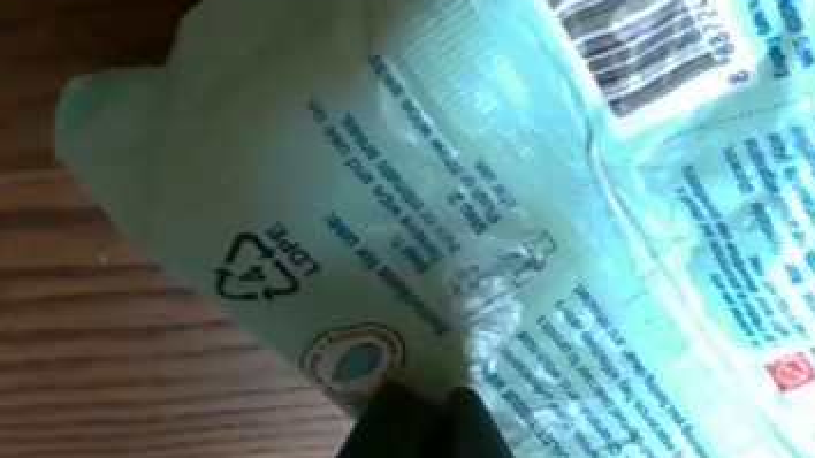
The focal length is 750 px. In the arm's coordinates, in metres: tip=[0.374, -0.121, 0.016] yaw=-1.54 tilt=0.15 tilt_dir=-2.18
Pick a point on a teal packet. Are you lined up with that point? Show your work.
Teal packet: at (482, 153)
Where the gripper would land: (401, 298)
Offset right in the image: about 0.006 m
Offset up in the image: about 0.040 m
Image right, in the arm's axes = (cos(yaw), sin(yaw)) = (cos(-1.54), sin(-1.54)) = (0.031, -1.000)
Image up, in the arm's axes = (-sin(yaw), cos(yaw)) = (1.000, 0.031)
Move = offset right * image right + offset up * image up = 0.006 * (0.031, -1.000) + 0.040 * (1.000, 0.031) = (0.040, -0.005) m
Goal = tip + move = (0.374, -0.121) + (0.040, -0.005) = (0.414, -0.126) m
Distance to move = sqrt(0.040^2 + (-0.005)^2) = 0.040 m
Lined up (within 0.02 m)? 0.040 >= 0.02, so no
